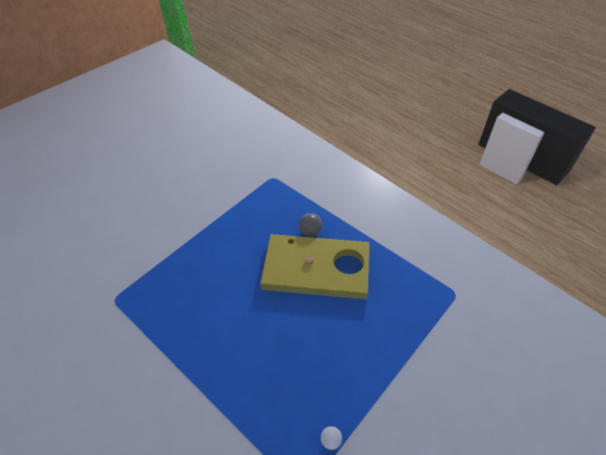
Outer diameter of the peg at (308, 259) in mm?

14 millimeters

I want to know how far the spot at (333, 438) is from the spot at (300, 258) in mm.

273 millimeters

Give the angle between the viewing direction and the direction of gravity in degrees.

40°

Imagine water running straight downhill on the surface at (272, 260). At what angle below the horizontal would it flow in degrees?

0°

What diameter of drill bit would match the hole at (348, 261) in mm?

49 millimeters

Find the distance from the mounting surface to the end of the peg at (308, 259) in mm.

7 millimeters

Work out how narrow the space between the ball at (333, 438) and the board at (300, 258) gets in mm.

194 millimeters

